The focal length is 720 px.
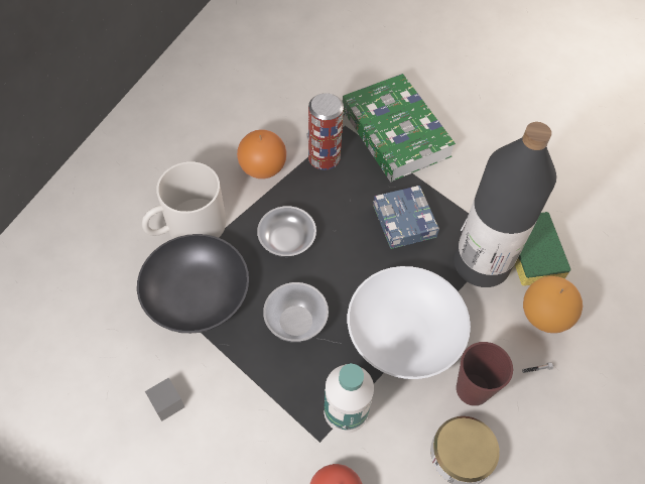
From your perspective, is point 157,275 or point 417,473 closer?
point 417,473

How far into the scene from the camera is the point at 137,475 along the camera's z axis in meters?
0.928

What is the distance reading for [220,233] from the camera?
110.9 cm

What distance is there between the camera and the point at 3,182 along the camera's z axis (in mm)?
1064

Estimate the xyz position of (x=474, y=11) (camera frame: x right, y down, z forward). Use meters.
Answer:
(0.294, -0.446, 1.386)

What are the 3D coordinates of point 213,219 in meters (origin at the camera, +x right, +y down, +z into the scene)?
(-0.163, -0.034, 1.063)

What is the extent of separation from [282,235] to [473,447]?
0.422 meters

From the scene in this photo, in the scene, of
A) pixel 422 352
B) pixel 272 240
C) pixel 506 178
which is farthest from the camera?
pixel 272 240

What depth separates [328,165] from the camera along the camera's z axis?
3.837 feet

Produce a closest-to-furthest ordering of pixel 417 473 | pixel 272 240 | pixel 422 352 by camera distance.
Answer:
1. pixel 417 473
2. pixel 422 352
3. pixel 272 240

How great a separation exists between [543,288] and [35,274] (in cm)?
74.4

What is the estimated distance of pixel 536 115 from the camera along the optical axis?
125.4 centimetres

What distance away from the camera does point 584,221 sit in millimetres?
1142

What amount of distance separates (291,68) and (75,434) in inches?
28.48

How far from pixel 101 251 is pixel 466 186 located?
590mm

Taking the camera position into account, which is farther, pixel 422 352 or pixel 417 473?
pixel 422 352

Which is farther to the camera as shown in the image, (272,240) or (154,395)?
(272,240)

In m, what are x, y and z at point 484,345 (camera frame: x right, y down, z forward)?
(0.212, 0.135, 0.937)

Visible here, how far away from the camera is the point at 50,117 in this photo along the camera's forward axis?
43.35 inches

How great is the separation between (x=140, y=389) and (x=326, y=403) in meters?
0.264

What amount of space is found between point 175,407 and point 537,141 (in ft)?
1.882

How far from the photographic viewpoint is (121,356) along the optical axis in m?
1.011

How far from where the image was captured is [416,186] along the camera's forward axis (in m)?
1.138
